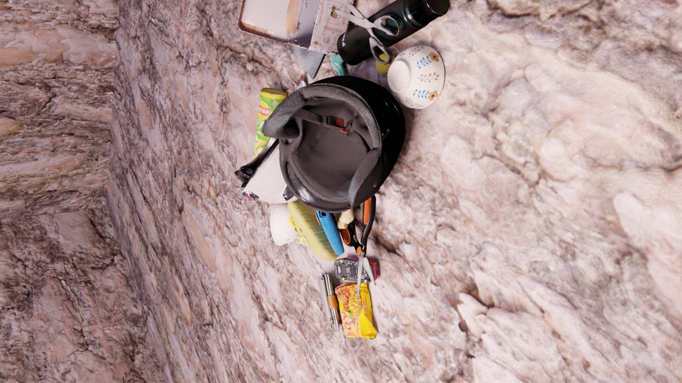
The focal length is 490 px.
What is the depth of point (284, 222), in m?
1.228
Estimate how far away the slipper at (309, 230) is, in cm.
117.7
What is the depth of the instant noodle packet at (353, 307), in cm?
110.5
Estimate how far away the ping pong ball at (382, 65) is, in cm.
93.8
